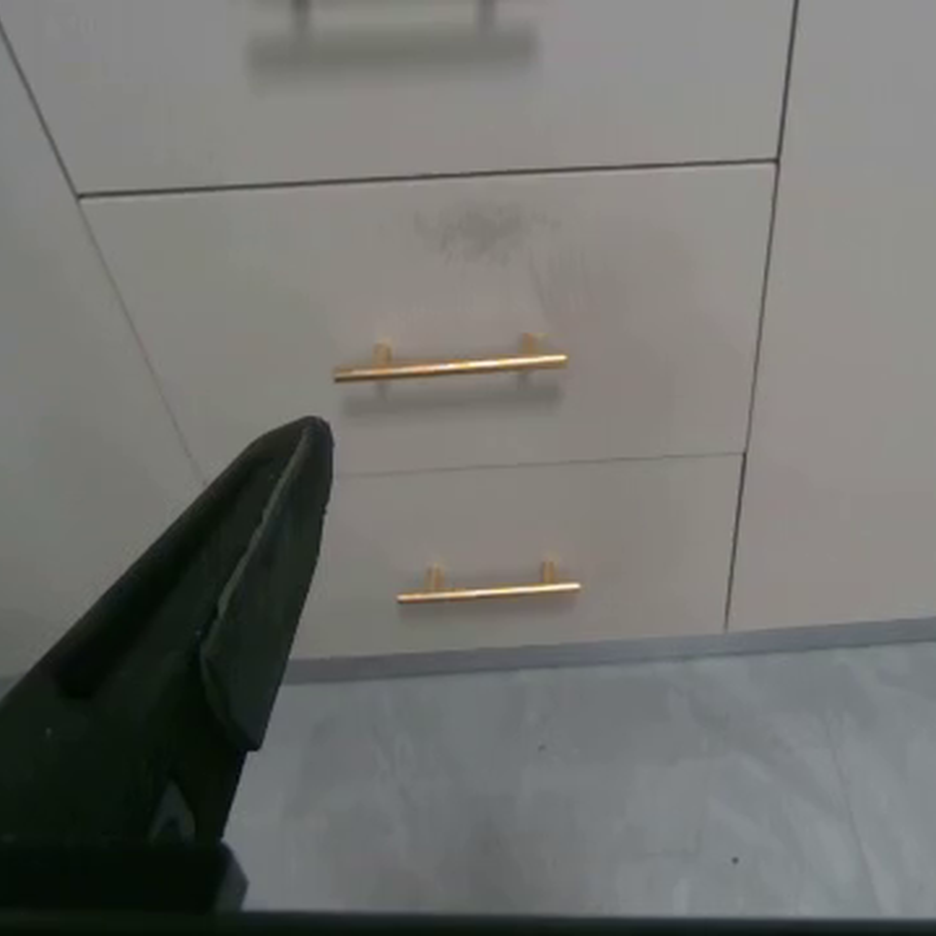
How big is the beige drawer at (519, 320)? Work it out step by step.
Physical span ≈ 41.8 cm
Edge pixels: (142, 340), (758, 309)
Apparent span = √((758 - 142)² + (340 - 309)²) = 617 px
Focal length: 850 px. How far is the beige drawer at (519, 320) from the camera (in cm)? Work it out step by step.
Depth = focal length × physical span / apparent span = 850 × 41.8 / 617 = 57.6 cm
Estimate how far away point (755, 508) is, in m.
0.74
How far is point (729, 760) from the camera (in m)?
0.79
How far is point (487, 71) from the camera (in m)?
0.47
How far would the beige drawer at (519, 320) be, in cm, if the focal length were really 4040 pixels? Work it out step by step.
Depth = focal length × physical span / apparent span = 4040 × 41.8 / 617 = 273.7 cm
